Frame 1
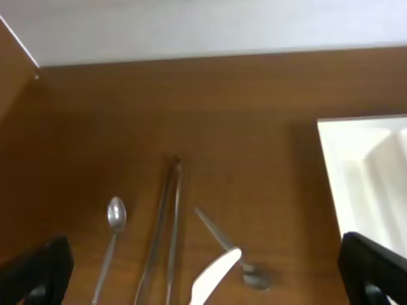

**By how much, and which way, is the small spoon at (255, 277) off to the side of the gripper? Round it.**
right: 6 cm

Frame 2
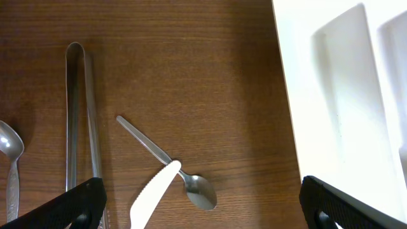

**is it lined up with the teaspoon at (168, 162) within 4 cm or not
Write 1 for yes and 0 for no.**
0

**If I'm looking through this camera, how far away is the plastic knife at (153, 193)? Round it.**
about 22 cm

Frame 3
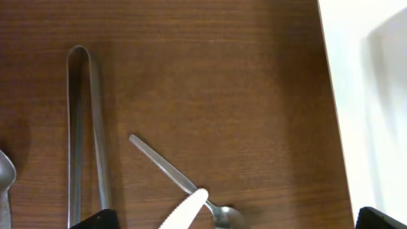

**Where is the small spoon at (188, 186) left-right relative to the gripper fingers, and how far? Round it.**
left: 5 cm

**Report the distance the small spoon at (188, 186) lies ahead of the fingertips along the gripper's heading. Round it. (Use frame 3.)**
about 11 cm

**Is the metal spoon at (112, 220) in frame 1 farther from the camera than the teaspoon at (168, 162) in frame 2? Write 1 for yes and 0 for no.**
1

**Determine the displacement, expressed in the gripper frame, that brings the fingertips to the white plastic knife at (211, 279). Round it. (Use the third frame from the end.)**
right: 1 cm, down: 21 cm, forward: 16 cm

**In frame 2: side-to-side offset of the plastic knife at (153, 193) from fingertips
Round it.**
left: 5 cm

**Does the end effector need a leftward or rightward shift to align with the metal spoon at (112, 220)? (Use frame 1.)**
left

